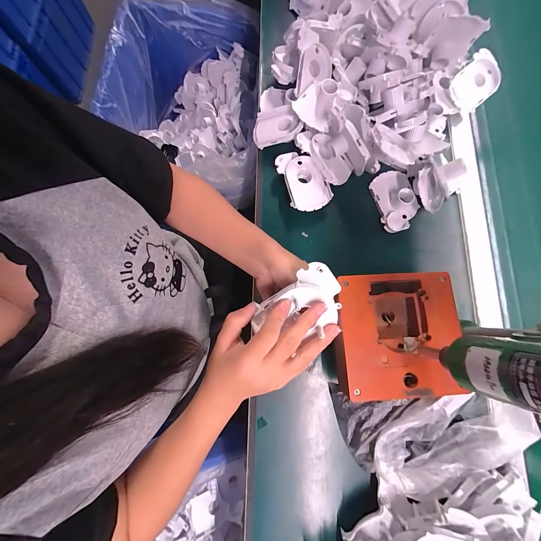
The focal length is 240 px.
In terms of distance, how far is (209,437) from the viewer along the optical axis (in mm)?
278

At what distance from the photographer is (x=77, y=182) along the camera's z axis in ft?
0.68

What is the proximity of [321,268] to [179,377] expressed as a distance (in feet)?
0.67

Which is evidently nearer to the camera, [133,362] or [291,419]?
[133,362]

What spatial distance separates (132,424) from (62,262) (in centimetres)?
16.0

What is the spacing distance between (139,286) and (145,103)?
67.7cm

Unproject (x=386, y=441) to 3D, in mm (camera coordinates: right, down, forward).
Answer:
(146, 216, 306)

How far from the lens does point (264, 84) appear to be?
1.471ft

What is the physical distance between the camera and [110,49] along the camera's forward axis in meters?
0.60

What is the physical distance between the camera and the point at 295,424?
346 millimetres

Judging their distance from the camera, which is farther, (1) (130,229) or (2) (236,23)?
(2) (236,23)

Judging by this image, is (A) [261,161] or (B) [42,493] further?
(A) [261,161]

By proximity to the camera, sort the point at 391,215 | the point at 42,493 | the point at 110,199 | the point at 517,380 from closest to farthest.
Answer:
the point at 517,380 < the point at 42,493 < the point at 110,199 < the point at 391,215

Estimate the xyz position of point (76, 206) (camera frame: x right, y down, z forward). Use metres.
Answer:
(-0.166, -0.055, 0.209)

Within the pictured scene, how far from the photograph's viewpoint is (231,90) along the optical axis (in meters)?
0.69

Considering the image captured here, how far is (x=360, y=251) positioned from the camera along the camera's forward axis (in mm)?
396

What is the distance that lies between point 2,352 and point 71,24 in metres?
1.59

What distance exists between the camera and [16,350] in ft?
0.54

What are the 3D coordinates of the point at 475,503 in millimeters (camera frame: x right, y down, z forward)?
(251, 286, 298)

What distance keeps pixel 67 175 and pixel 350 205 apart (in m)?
0.36

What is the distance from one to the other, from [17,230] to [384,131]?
461mm

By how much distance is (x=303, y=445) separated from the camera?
13.37 inches

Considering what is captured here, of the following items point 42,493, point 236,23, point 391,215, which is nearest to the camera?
point 42,493
